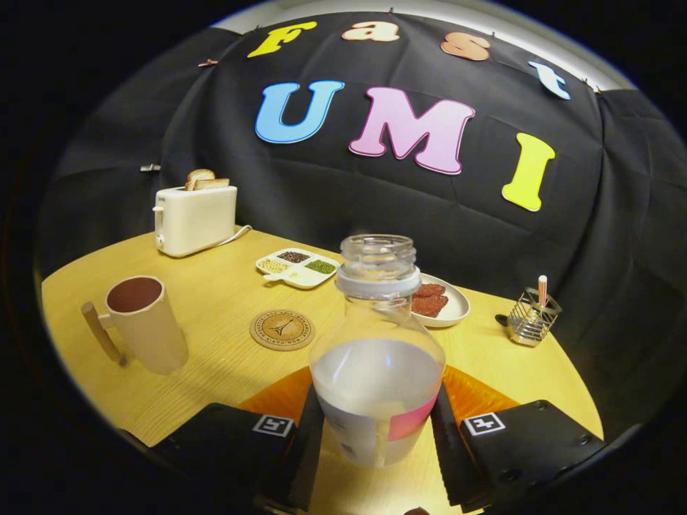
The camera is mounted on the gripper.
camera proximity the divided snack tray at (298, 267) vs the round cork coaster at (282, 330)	The round cork coaster
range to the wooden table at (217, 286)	37.4 centimeters
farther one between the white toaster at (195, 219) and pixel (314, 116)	Pixel (314, 116)
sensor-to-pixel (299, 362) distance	23.4 centimeters
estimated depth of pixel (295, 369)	22.3 centimeters
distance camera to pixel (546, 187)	50.1 centimeters
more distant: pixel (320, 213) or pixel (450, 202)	Pixel (320, 213)
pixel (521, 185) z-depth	52.7 centimeters
